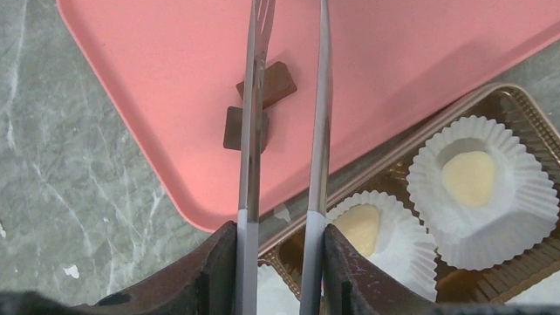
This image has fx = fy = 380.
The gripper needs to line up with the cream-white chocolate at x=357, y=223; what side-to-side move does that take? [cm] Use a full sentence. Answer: The arm's lateral step to align the jaws with the cream-white chocolate at x=357, y=223 is 4.2 cm to the right.
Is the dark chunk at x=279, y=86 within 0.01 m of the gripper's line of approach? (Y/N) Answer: N
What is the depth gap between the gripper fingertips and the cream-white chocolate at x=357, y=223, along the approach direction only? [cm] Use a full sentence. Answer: The gripper's remaining advance to be level with the cream-white chocolate at x=357, y=223 is 4.9 cm.
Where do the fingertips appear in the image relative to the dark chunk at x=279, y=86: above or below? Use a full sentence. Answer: In the image, the fingertips are below the dark chunk at x=279, y=86.
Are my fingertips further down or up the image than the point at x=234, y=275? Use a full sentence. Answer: The fingertips are further up in the image.
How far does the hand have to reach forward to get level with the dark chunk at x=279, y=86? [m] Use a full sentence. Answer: Ignoring sideways offset, the dark chunk at x=279, y=86 is ahead of the fingertips along the gripper's pointing direction by 0.121 m.
